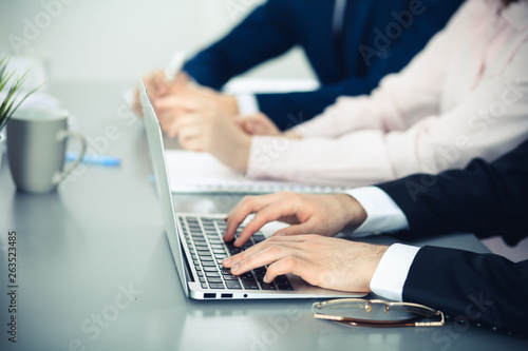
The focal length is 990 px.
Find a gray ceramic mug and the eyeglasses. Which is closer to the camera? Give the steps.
Gray ceramic mug: at (39, 149), depth ≈ 127.2 cm
Eyeglasses: at (376, 313), depth ≈ 102.4 cm
Comparison: 102.4 < 127.2
Closer to the camera: eyeglasses
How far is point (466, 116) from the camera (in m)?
1.455
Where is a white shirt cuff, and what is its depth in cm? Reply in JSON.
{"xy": [378, 212], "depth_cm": 122.0}
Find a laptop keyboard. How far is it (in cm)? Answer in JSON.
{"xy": [219, 251], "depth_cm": 112.3}
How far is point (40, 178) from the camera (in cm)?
127.5
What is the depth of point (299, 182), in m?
1.438
